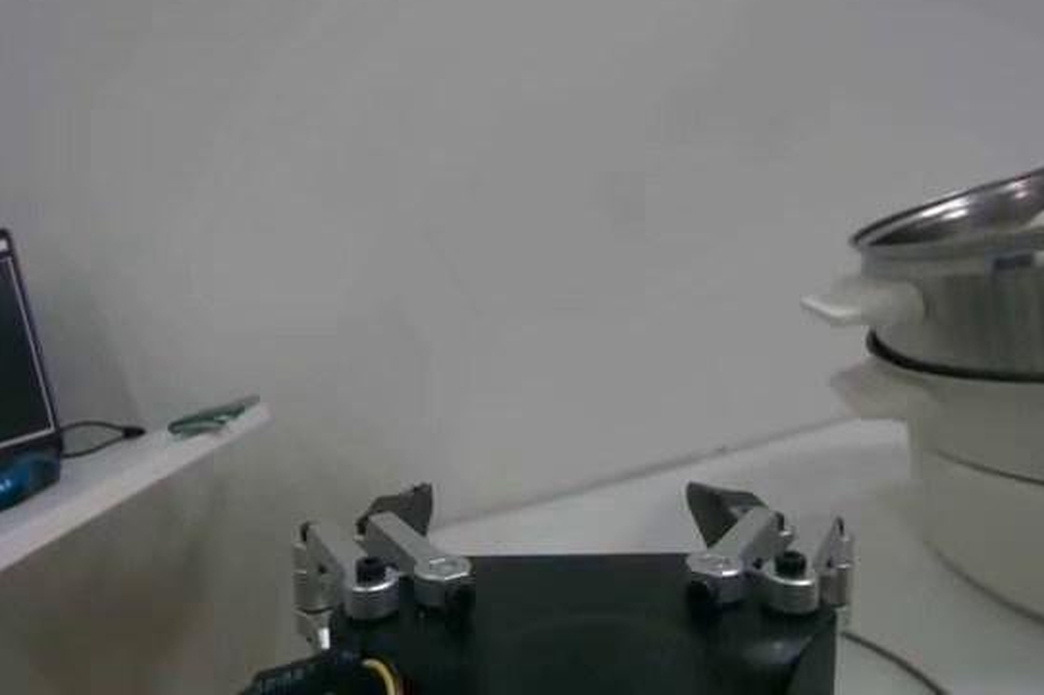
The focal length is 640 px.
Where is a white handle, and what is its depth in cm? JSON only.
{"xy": [871, 303], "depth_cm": 35.3}
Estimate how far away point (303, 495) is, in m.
0.761
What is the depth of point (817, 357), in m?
0.679
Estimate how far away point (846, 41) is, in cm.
62.2
